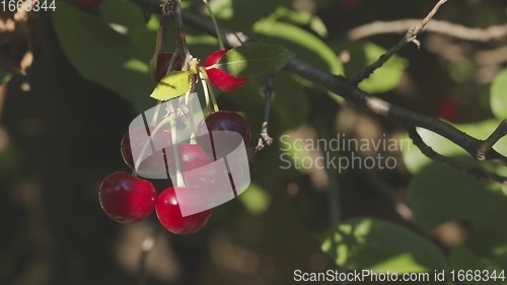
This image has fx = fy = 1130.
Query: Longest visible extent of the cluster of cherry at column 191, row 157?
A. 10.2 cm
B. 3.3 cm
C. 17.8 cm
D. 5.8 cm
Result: D.
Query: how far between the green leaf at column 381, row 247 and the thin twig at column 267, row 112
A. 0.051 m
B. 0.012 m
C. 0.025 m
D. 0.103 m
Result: D.
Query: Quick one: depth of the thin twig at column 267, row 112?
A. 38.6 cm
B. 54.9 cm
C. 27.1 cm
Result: A.
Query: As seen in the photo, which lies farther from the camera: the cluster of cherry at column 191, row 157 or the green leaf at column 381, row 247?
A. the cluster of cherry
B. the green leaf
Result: B.
